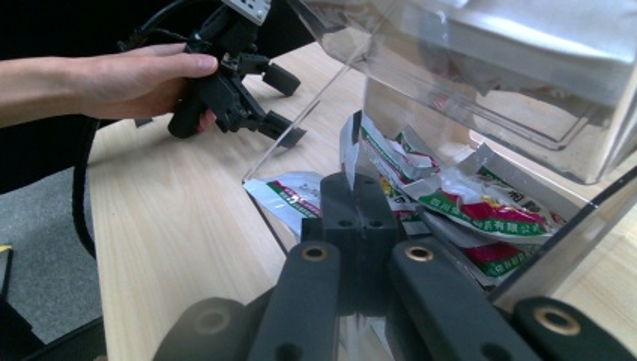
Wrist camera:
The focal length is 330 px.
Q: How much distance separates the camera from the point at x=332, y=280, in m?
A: Approx. 0.062 m
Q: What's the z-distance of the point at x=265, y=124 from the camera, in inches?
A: Approx. 11.9 in
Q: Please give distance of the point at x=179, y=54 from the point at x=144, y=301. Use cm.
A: Approx. 19.6 cm
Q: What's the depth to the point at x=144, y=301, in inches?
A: Approx. 9.0 in
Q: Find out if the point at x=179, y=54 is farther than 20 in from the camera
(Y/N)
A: N
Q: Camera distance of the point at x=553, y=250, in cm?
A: Approx. 9.9 cm
